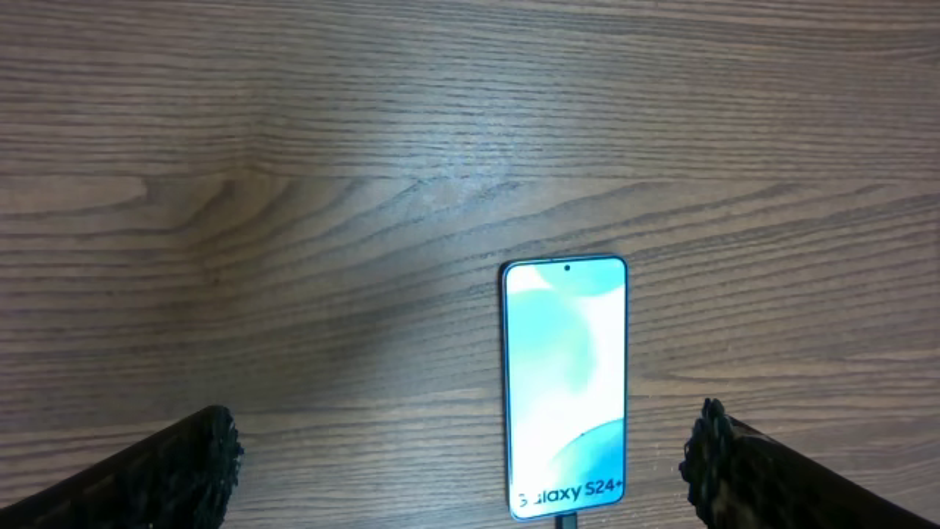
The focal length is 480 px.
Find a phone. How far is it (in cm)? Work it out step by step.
Location: (566, 291)
Opposite edges: (505, 389), (626, 385)
Span in the image = √((626 - 505)² + (389 - 385)²) = 121 px
Real span ≈ 7.5 cm
Distance from the camera = focal length × real span / span in the image = 480 × 7.5 / 121 = 29.8 cm
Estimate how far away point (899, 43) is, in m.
0.307
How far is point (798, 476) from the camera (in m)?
0.069
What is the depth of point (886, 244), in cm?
32.7
